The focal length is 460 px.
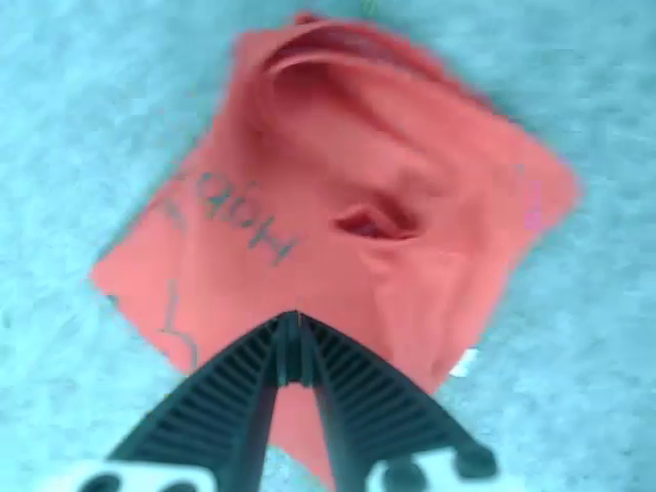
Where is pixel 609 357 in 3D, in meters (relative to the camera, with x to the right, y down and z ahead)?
(0.123, 0.048, 0.203)

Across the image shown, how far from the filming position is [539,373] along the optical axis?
206 mm

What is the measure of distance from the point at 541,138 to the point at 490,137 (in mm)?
28

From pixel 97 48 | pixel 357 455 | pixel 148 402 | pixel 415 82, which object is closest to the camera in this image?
pixel 357 455

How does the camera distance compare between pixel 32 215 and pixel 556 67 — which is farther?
pixel 32 215

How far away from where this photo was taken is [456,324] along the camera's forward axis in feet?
0.654

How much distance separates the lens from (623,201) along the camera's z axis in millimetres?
193

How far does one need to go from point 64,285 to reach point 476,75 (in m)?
0.204

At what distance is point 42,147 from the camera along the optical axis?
0.677ft

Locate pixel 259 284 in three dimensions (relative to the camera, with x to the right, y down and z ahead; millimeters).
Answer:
(-29, 16, 199)

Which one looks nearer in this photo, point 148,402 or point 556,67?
point 556,67

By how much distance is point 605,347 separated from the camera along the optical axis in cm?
20.2

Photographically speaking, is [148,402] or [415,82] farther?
[148,402]

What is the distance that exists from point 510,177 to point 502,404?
0.102m

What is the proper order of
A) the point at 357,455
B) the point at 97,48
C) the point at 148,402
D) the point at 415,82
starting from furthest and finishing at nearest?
the point at 148,402 → the point at 97,48 → the point at 415,82 → the point at 357,455

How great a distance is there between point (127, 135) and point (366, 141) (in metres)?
0.105

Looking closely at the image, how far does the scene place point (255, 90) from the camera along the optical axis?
0.180 m

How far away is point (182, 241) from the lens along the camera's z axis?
0.653 feet

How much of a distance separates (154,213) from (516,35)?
0.553ft

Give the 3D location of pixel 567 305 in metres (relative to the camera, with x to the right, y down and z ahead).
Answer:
(0.104, 0.025, 0.201)

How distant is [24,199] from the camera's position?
210mm

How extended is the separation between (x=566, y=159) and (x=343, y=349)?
139 millimetres

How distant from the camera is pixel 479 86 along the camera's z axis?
191 millimetres
